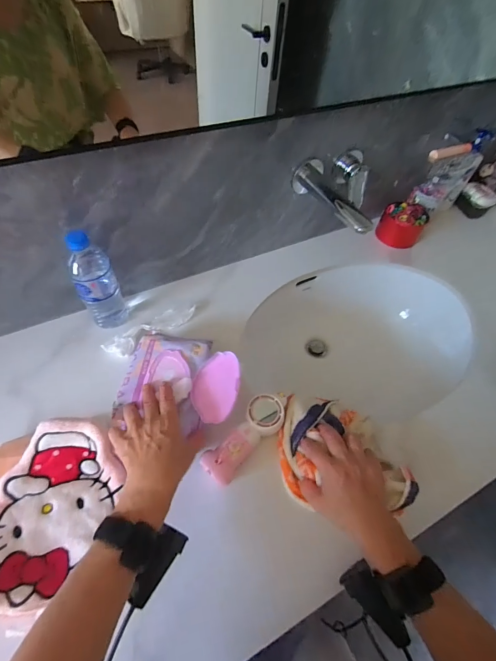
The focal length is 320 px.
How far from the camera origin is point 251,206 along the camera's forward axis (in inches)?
24.83

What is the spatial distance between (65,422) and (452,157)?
849mm

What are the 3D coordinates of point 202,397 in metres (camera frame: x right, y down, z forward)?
(-0.065, 0.095, 0.456)

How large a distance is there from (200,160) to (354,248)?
45.8cm

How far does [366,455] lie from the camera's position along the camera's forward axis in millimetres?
439

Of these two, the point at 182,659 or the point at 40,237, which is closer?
the point at 182,659

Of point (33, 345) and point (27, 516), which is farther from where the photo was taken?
point (33, 345)

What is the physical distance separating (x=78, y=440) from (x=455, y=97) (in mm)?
918

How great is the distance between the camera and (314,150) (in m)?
0.59

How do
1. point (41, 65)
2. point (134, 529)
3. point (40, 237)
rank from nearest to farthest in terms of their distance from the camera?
1. point (134, 529)
2. point (40, 237)
3. point (41, 65)

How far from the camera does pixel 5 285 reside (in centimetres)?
50.6

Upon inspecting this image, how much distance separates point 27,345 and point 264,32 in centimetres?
139.2

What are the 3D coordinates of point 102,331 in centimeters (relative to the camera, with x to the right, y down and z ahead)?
(-27.4, 0.2, 59.0)

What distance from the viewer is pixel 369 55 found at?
1.11 metres

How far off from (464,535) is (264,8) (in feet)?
6.74

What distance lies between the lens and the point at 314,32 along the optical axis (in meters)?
1.25

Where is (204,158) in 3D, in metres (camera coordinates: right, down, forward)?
(-0.071, -0.276, 0.505)

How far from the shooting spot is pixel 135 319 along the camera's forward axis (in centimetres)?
62.6

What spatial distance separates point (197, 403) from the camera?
456 millimetres

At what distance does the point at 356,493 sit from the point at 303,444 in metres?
0.10

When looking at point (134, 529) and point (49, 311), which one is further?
point (49, 311)

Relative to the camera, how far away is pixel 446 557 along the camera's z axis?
50.01 inches

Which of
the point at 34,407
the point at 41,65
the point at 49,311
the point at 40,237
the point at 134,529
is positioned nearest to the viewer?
the point at 134,529
